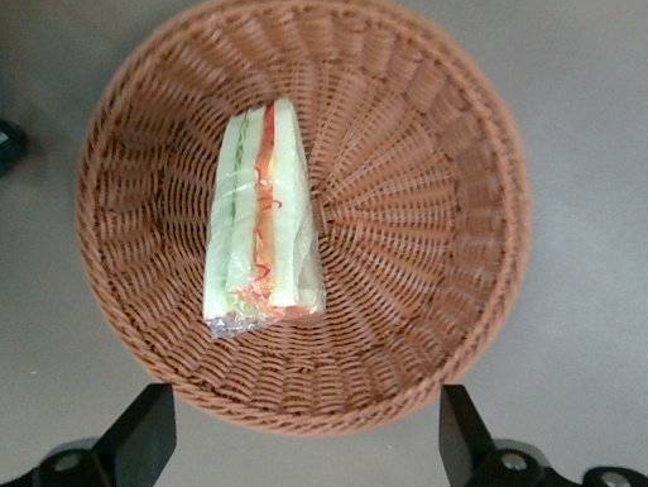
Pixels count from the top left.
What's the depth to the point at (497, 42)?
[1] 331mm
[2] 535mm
1
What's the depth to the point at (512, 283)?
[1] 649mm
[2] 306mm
2
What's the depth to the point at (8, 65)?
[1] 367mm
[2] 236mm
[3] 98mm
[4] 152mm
1
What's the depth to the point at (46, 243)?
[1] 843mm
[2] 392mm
2
